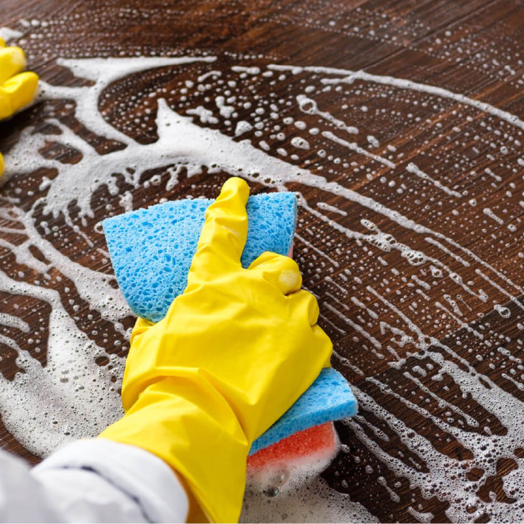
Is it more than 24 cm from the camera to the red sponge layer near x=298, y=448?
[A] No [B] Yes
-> [B] Yes
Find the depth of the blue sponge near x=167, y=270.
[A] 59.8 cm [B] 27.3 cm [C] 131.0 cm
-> [A] 59.8 cm
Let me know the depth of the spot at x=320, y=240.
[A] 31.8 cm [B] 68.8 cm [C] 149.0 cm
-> [B] 68.8 cm
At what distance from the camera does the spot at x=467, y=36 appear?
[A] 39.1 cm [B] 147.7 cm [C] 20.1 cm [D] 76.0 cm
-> [D] 76.0 cm
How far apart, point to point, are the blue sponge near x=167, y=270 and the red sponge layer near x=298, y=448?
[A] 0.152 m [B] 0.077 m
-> [A] 0.152 m
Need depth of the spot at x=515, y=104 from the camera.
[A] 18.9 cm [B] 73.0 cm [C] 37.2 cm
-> [B] 73.0 cm
